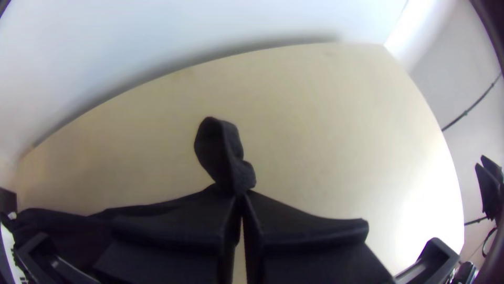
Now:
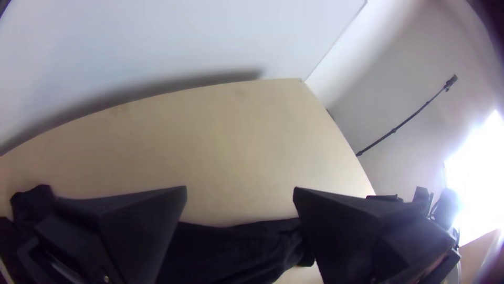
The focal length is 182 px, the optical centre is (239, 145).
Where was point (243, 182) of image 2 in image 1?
[352, 166]
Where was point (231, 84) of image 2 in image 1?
[318, 45]
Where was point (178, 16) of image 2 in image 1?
out of view
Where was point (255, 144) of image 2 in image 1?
[359, 116]
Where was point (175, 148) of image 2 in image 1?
[264, 120]
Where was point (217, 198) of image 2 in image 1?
[322, 188]
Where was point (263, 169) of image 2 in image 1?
[371, 149]
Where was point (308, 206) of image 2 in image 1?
on the gripper
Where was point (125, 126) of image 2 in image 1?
[190, 94]
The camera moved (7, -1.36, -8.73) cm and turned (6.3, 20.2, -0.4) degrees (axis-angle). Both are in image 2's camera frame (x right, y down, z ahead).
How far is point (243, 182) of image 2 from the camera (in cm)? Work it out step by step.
Match in image 1: (352, 166)
Lens distortion: too large to triangulate
Depth ≈ 35.8 cm
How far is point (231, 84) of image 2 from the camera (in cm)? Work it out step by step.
Match in image 1: (318, 45)
Lens distortion: too large to triangulate
Depth ≈ 49.0 cm
